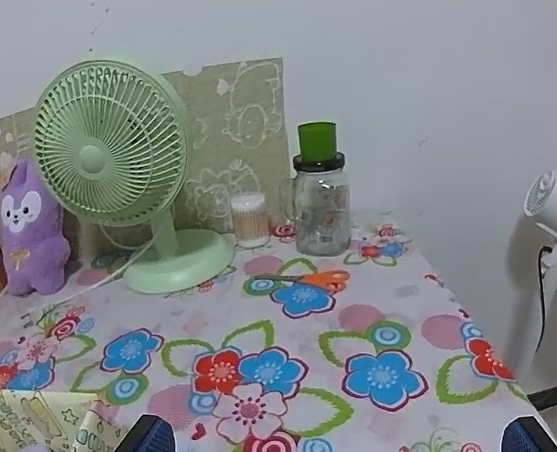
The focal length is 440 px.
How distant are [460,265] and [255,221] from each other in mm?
435

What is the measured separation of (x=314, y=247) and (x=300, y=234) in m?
0.03

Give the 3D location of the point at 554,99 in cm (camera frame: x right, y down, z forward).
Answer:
(51.5, -26.9, 70.1)

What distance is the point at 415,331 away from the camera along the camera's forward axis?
450 mm

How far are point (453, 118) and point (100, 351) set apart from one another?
662 mm

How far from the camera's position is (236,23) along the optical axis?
2.071 feet

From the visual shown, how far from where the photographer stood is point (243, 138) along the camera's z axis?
0.70 metres

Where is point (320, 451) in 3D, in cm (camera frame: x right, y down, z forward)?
(3.1, 18.2, 32.1)

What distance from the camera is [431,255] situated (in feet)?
2.67

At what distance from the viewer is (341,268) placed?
0.59m

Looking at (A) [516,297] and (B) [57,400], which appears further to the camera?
(A) [516,297]

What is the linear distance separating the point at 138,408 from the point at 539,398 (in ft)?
3.88

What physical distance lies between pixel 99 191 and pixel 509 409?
498 millimetres

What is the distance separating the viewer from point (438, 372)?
0.39 meters

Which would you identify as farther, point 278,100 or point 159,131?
point 278,100

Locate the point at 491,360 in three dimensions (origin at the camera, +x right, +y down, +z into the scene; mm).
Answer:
(214, 132, 389)

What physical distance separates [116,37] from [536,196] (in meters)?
0.74

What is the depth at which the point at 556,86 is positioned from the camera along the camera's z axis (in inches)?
27.23

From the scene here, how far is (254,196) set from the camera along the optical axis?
0.68 metres

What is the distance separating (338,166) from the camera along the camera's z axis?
587 millimetres

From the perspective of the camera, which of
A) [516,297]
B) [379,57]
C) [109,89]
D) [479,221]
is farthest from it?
[516,297]

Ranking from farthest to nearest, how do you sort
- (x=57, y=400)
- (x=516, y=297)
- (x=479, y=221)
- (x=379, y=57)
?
(x=516, y=297) > (x=479, y=221) > (x=379, y=57) > (x=57, y=400)
